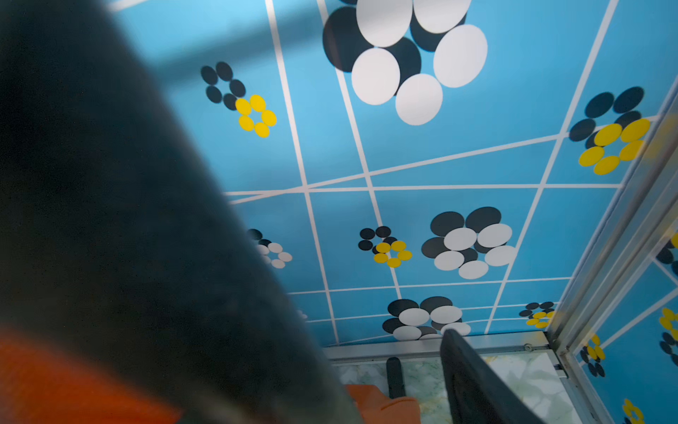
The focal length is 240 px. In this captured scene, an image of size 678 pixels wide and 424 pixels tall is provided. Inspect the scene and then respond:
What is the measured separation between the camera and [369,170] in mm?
261

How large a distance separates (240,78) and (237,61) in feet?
0.041

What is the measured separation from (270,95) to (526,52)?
0.220 meters

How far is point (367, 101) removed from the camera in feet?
0.712

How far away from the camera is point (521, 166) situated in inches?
9.96

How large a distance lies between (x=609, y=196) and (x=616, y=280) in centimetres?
11.9

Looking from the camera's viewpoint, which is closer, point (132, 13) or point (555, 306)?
point (132, 13)

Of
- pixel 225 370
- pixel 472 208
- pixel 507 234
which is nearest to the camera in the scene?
pixel 225 370

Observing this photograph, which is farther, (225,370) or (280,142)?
(280,142)

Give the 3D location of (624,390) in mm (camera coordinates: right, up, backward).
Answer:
(383, -242, -332)

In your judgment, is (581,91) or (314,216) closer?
(581,91)

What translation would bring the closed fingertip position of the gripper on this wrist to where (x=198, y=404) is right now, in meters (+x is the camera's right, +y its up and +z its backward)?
(-0.039, 0.005, 0.036)

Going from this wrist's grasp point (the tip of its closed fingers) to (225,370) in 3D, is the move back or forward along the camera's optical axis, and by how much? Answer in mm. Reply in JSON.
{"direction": "back", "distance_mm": 30}

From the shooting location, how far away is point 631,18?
178 mm

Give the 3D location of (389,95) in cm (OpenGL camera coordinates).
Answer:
(3.4, 9.4, -21.3)

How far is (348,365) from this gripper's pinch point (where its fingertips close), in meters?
0.420

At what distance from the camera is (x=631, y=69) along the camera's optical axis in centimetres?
19.8

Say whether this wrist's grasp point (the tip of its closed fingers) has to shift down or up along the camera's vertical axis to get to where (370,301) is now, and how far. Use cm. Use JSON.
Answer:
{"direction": "down", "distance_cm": 10.4}

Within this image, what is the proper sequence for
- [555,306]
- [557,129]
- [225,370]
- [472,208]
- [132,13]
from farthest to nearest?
[555,306] → [472,208] → [557,129] → [132,13] → [225,370]

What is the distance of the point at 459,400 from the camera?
0.079 m

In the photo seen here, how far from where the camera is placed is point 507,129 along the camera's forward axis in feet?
0.753

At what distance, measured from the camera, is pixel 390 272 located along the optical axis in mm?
366

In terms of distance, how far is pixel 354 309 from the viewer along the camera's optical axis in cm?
43.0

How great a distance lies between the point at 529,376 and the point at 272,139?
0.501 m

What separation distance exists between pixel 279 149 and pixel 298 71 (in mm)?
75

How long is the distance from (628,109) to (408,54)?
21.2 centimetres

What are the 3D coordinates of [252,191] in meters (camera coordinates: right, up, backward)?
(-0.119, 0.018, -0.282)
